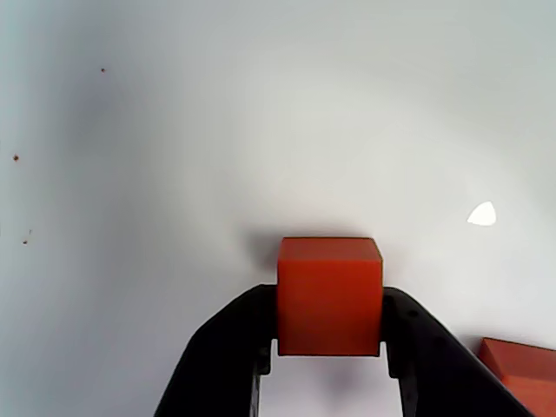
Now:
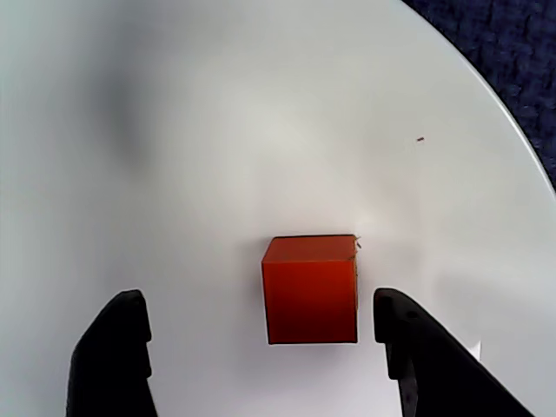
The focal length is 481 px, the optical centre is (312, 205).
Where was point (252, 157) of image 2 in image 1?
[495, 252]
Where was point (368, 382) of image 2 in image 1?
out of view
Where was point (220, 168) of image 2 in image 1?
[459, 255]
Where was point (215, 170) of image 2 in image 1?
[453, 255]
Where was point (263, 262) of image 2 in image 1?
moved
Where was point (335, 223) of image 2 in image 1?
[541, 331]
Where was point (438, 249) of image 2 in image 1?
out of view
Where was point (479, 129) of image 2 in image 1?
out of view
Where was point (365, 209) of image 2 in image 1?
out of view
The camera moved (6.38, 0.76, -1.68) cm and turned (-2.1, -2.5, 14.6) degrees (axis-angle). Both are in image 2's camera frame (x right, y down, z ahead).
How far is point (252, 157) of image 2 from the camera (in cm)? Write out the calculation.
Same point in image 1: (495, 252)
Lens distortion: too large to triangulate
Depth: about 12.0 cm
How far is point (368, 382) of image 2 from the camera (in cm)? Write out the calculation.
Same point in image 1: out of view, so can't triangulate
Depth: about 13.0 cm
